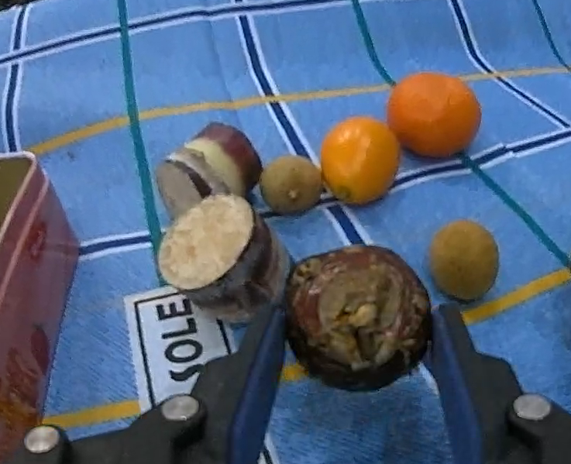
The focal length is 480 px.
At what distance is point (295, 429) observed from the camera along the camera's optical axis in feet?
0.449

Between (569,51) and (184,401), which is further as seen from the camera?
(569,51)

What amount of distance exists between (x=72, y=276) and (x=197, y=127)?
101mm

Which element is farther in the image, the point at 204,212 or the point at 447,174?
the point at 447,174

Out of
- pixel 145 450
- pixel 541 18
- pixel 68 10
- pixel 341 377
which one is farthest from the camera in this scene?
pixel 541 18

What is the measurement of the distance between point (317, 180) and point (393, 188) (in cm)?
3.8

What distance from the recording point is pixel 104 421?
141 mm

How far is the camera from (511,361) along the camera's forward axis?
0.144 meters

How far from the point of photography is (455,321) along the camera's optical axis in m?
0.105

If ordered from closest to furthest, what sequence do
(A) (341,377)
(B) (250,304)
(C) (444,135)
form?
(A) (341,377)
(B) (250,304)
(C) (444,135)

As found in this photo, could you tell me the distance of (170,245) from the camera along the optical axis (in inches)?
6.10

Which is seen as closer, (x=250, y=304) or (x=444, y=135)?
(x=250, y=304)

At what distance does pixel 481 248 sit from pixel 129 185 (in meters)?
0.162

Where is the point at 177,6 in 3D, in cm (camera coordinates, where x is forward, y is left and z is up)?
(27.9, 7.5, 14.4)

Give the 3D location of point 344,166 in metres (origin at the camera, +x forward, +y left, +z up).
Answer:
(0.195, -0.024, 0.027)

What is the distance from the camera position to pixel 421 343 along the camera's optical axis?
11.2 centimetres

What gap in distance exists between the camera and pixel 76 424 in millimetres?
141

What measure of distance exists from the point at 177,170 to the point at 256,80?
11.0 centimetres

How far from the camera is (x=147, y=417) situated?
80mm

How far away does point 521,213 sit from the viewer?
0.193 metres

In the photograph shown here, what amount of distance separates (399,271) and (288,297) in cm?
3.0

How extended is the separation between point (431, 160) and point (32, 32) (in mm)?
267

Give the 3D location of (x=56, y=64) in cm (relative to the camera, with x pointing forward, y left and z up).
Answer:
(25.8, 14.6, 10.0)
